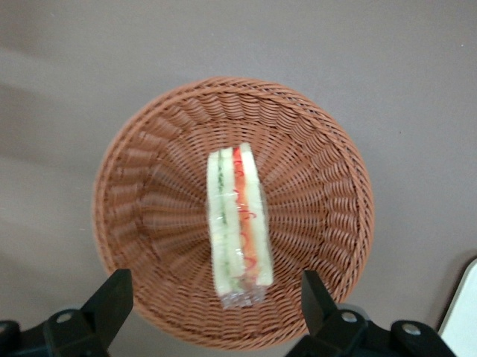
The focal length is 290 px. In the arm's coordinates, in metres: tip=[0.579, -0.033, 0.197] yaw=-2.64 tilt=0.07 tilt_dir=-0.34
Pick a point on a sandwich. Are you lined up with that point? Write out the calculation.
Sandwich: pixel (238, 224)
Where the gripper would land: (230, 231)
Offset right in the picture ≈ 0.006 m
Offset up in the picture ≈ 0.006 m
Picture right, in the arm's axes = (cos(yaw), sin(yaw)) = (cos(-2.64), sin(-2.64)) = (-0.877, -0.481)
Picture up, in the arm's axes = (-sin(yaw), cos(yaw)) = (0.481, -0.877)
Move = offset right * picture right + offset up * picture up = 0.006 * (-0.877, -0.481) + 0.006 * (0.481, -0.877) = (-0.002, -0.008) m
New position = tip + move = (0.579, -0.033) + (-0.002, -0.008) = (0.577, -0.041) m
Distance to move = sqrt((-0.002)^2 + (-0.008)^2) = 0.008 m
Lined up (within 0.02 m)? 0.008 < 0.02, so yes
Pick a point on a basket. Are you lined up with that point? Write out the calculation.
Basket: pixel (320, 201)
Where the gripper would land: (230, 231)
Offset right in the picture ≈ 0.097 m
Offset up in the picture ≈ 0.011 m
Picture right, in the arm's axes = (cos(yaw), sin(yaw)) = (cos(-2.64), sin(-2.64)) = (-0.877, -0.481)
Picture up, in the arm's axes = (-sin(yaw), cos(yaw)) = (0.481, -0.877)
Move = offset right * picture right + offset up * picture up = 0.097 * (-0.877, -0.481) + 0.011 * (0.481, -0.877) = (-0.080, -0.056) m
New position = tip + move = (0.579, -0.033) + (-0.080, -0.056) = (0.499, -0.089) m
Distance to move = sqrt((-0.080)^2 + (-0.056)^2) = 0.098 m
Lined up (within 0.02 m)? 0.098 >= 0.02, so no
